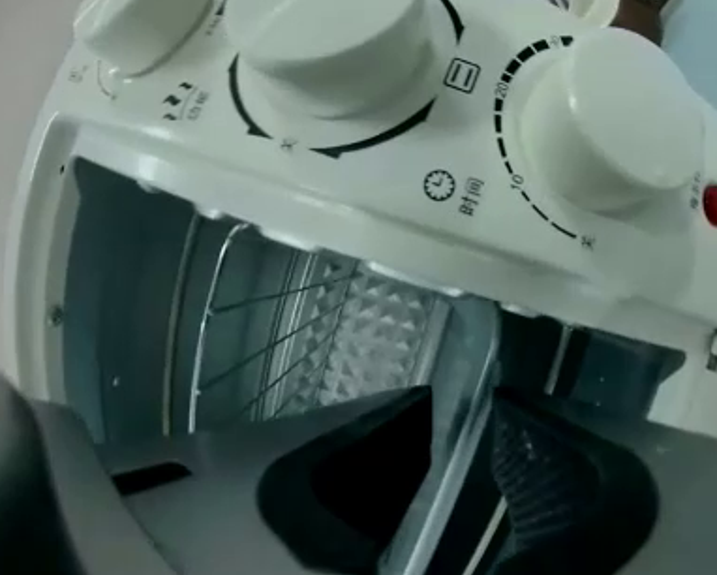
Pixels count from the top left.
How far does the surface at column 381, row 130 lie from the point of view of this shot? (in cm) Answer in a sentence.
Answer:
The surface at column 381, row 130 appears at a camera distance of 5cm.
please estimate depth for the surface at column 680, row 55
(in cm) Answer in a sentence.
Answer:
The camera sees the surface at column 680, row 55 at a depth of 7cm.
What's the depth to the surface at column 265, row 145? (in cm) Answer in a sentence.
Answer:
The estimated depth of the surface at column 265, row 145 from the camera is 6cm.
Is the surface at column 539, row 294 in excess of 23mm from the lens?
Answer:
yes
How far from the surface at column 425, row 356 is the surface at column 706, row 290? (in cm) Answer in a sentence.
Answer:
The distance from the surface at column 706, row 290 to the surface at column 425, row 356 is 28cm.
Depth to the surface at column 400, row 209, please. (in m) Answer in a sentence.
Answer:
The distance between the lens and the surface at column 400, row 209 is 0.05m.
